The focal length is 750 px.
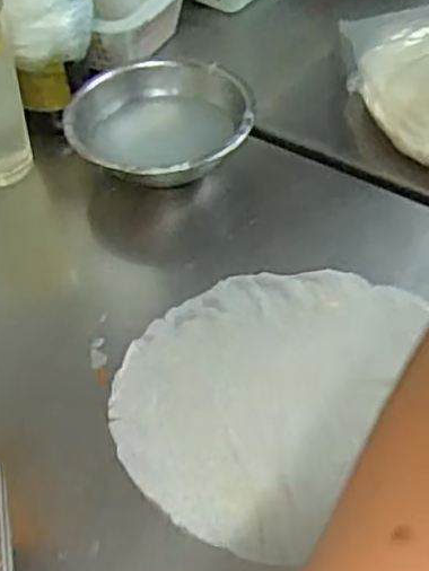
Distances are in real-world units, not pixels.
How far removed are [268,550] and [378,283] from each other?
22.1 cm

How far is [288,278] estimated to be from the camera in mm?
555

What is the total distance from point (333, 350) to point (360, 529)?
0.902 feet

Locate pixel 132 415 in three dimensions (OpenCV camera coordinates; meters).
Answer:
(-0.053, 0.085, 0.484)

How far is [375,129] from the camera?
2.169ft

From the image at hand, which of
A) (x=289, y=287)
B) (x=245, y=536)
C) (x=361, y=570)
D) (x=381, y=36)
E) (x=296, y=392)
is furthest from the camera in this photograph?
(x=381, y=36)

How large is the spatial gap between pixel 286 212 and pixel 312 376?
0.544 feet

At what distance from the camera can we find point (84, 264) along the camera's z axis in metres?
0.732

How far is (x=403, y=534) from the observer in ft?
0.740

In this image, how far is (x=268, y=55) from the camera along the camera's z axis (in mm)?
871

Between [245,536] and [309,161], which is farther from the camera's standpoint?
[309,161]

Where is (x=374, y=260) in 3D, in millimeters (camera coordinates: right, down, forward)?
(123, -19, 569)

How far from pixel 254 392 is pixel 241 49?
0.499m

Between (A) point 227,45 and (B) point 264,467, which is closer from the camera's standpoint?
(B) point 264,467

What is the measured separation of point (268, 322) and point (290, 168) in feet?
0.575

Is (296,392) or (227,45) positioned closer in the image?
(296,392)

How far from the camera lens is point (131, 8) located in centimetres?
69.3

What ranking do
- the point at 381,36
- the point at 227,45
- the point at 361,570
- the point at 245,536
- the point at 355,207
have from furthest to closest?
the point at 227,45
the point at 381,36
the point at 355,207
the point at 245,536
the point at 361,570

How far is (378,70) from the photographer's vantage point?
67.9cm

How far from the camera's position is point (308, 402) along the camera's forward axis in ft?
1.583

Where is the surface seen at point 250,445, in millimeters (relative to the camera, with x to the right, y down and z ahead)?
(23, 101, 468)

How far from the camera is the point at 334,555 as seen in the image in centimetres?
23.1

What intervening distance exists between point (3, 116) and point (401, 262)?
342mm
